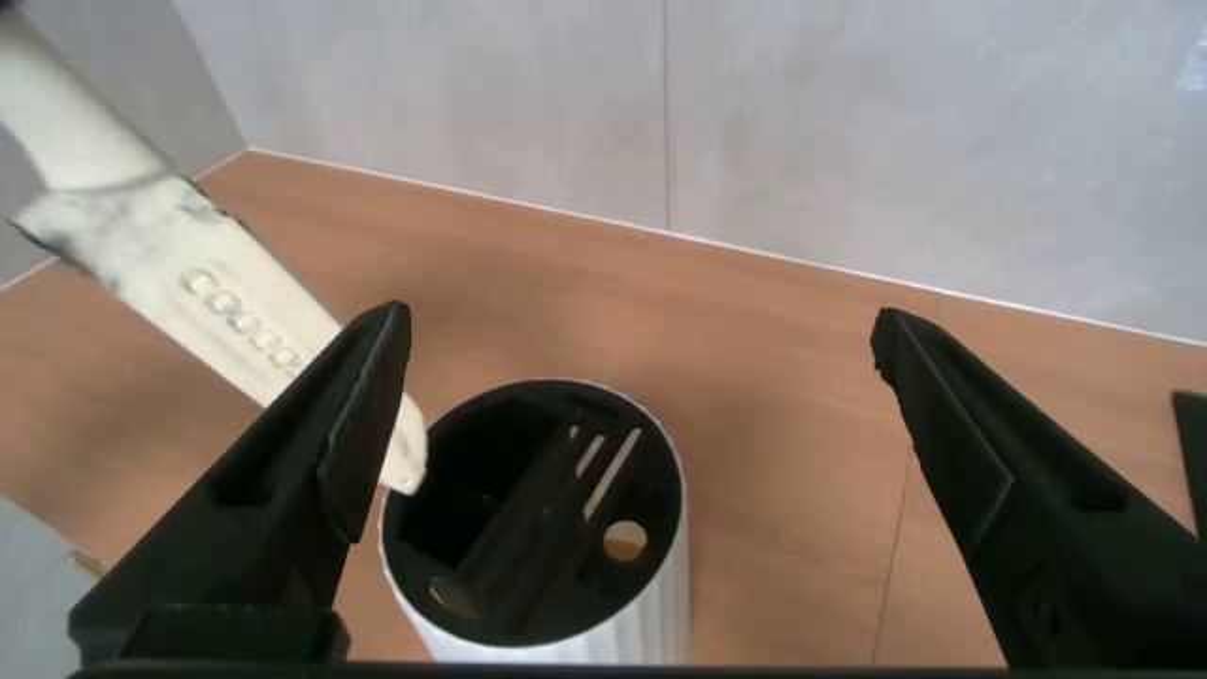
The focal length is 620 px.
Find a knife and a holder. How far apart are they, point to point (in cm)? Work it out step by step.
Knife: at (208, 283), depth ~ 19.9 cm
Holder: at (538, 519), depth ~ 28.3 cm
Offset across the image ~ 14.1 cm
Depth offset = 28.3 - 19.9 = 8.4 cm
Distance = sqrt(offset across the image**2 + depth offset**2) = sqrt(14.1**2 + 8.4**2) = 16.4 cm
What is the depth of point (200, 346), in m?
0.205
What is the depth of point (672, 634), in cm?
30.6
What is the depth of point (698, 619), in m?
0.434
